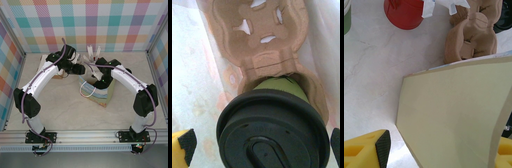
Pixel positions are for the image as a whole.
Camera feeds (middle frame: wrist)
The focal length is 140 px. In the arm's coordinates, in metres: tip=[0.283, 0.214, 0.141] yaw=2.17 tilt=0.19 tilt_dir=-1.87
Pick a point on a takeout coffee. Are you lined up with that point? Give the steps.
Takeout coffee: at (273, 133)
Where the gripper would land: (263, 136)
Offset right in the image ≈ 0.006 m
Offset up in the image ≈ 0.004 m
Image right, in the arm's axes = (cos(yaw), sin(yaw)) = (cos(2.17), sin(2.17)) = (-0.564, 0.826)
Image up, in the arm's axes = (-sin(yaw), cos(yaw)) = (-0.826, -0.564)
Move = offset right × image right + offset up × image up = 0.006 × (-0.564, 0.826) + 0.004 × (-0.826, -0.564) = (-0.007, 0.003) m
Target = tip + move = (0.283, 0.214) + (-0.007, 0.003) = (0.276, 0.217) m
Length of the move = √((-0.007)² + 0.003²) = 0.008 m
Lined up (within 0.02 m)? 0.008 < 0.02, so yes
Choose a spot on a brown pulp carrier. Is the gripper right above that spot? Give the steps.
Brown pulp carrier: at (259, 38)
Where the gripper would land: (263, 136)
Offset right in the image ≈ -0.019 m
Offset up in the image ≈ 0.064 m
Image right, in the arm's axes = (cos(yaw), sin(yaw)) = (cos(2.17), sin(2.17)) = (-0.564, 0.826)
Image up, in the arm's axes = (-sin(yaw), cos(yaw)) = (-0.826, -0.564)
Move = offset right × image right + offset up × image up = -0.019 × (-0.564, 0.826) + 0.064 × (-0.826, -0.564) = (-0.042, -0.052) m
Target = tip + move = (0.283, 0.214) + (-0.042, -0.052) = (0.241, 0.162) m
Length of the move = √((-0.042)² + (-0.052)²) = 0.067 m
Lined up (within 0.02 m)? 0.067 ≥ 0.02, so no
